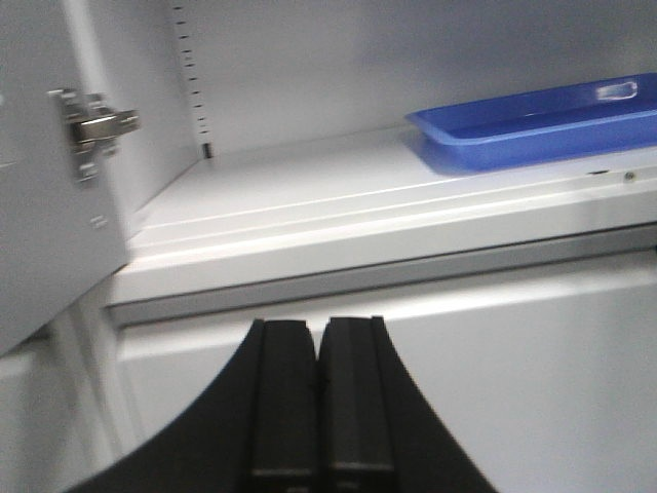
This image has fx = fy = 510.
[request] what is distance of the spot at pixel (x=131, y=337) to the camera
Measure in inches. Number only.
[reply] 15
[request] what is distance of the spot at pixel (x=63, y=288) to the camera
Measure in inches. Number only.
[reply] 12
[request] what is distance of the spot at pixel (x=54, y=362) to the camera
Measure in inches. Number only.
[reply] 14
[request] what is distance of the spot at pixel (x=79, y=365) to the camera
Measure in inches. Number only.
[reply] 14
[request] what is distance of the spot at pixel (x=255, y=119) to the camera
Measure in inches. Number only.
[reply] 30
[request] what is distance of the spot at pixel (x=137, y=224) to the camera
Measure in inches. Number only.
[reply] 18
